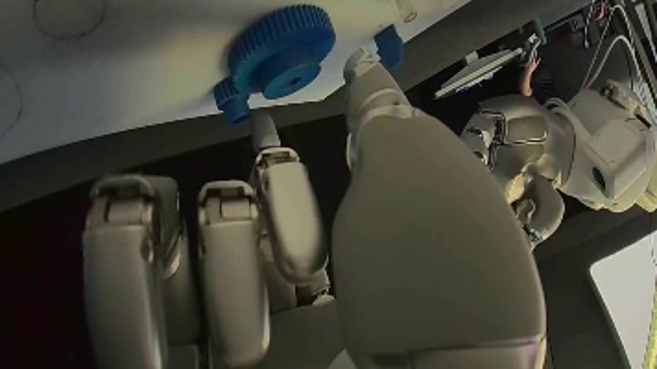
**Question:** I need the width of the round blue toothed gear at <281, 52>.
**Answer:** 5.5cm

